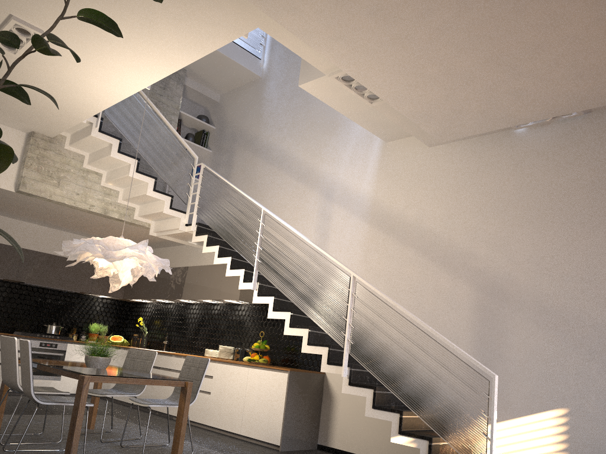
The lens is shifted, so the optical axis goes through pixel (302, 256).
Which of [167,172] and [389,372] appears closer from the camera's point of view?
[389,372]

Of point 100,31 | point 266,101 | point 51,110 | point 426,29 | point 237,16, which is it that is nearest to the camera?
point 426,29

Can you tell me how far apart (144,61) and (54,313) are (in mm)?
5649

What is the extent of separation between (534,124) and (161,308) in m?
6.61

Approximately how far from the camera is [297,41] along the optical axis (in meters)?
4.28

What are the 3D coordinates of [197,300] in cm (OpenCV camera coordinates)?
(-160, 68, 797)

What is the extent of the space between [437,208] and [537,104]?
1538 mm

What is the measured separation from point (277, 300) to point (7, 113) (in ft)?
13.3

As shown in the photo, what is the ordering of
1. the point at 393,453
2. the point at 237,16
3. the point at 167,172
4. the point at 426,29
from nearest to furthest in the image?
the point at 426,29, the point at 237,16, the point at 393,453, the point at 167,172

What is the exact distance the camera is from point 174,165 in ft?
24.2

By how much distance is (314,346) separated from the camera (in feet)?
17.6

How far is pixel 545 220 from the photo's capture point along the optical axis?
492cm

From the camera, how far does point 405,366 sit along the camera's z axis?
452 cm

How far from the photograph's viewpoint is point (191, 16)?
412cm

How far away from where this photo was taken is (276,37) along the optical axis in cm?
427

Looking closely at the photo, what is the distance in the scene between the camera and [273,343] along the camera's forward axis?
7040 mm

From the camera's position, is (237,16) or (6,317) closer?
(237,16)

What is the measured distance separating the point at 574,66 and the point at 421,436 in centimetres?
315

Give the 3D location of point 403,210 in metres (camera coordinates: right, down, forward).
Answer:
(1.17, -0.52, 6.07)

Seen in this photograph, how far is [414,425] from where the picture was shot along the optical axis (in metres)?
4.61

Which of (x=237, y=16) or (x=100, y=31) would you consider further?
(x=100, y=31)

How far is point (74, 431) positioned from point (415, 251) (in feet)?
12.4

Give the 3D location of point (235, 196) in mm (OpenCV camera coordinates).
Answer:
(-869, -767, 6777)
